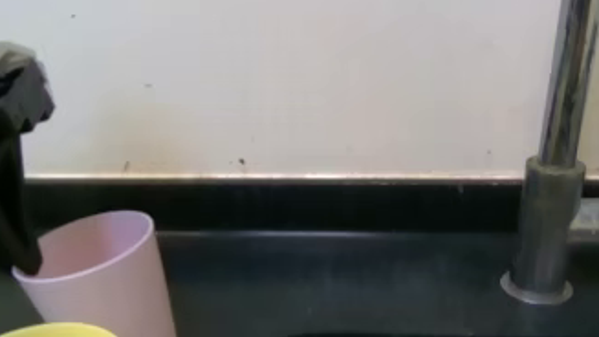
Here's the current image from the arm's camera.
**Please determine whether the surface at [4, 158] is closer to the camera than the surface at [493, 74].**
yes

**I'm wondering how far the surface at [493, 74] is from the surface at [532, 273].**
16.4 cm

**The surface at [359, 248] from the surface at [127, 92], distance?**
23.1 cm

**what's the gap in depth from the surface at [532, 273] to the surface at [325, 141]**
10.0 cm

**Depth estimate for the surface at [235, 151], please.**
51.7 cm

**Given 100 cm, is the surface at [127, 92] nearer the camera than that?**
yes

